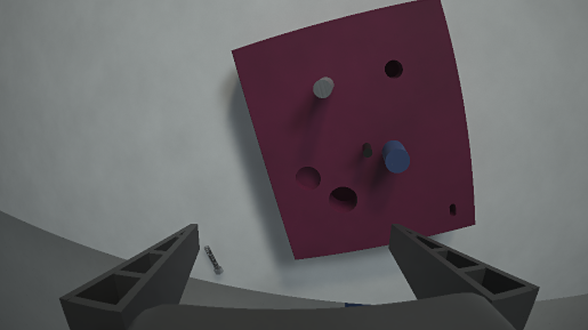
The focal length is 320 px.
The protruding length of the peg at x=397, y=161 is 2.3 centimeters.
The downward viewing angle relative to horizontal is 69°.
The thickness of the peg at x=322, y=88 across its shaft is 1.1 centimeters.
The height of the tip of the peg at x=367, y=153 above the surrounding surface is 1.5 centimeters.
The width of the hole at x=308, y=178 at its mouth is 1.9 centimeters.
